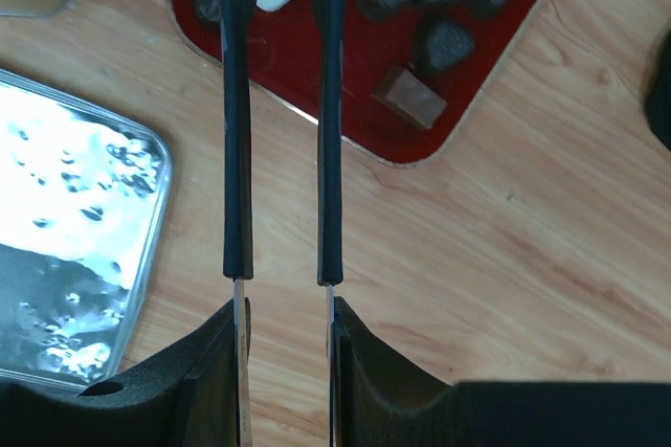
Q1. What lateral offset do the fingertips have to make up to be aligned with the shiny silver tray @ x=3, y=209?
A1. Something like 6 in to the left.

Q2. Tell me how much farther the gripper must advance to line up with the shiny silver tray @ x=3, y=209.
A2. 4 in from the fingertips.

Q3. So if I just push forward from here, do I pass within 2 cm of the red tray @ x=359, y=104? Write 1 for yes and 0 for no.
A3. 0

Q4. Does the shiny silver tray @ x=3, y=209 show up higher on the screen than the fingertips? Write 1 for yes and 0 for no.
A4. 1.

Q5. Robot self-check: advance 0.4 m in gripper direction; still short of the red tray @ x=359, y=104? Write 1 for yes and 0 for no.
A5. 0

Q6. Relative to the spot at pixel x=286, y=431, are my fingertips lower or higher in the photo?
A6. In the photo, the fingertips appear higher than the spot at pixel x=286, y=431.

